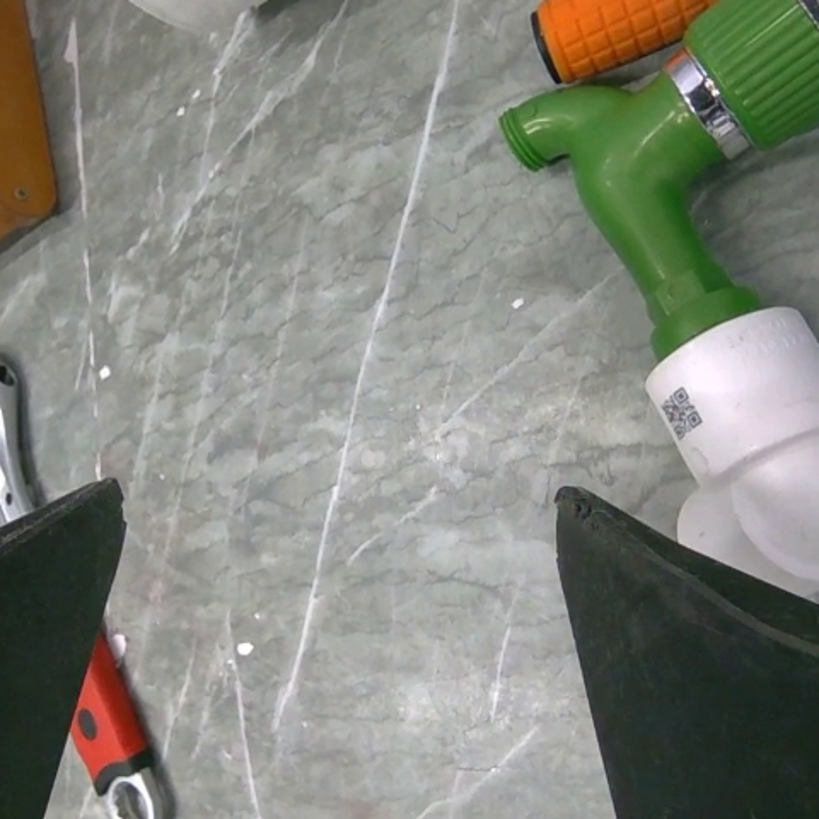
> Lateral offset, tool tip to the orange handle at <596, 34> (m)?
0.068 meters right.
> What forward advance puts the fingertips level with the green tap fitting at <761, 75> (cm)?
About 8.3 centimeters.
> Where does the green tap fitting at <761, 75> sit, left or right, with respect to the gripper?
Right.
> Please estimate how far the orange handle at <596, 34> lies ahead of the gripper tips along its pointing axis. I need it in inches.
About 4.8 inches.
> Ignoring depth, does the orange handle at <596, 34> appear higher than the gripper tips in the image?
Yes.
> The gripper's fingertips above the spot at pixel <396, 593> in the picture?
Yes.
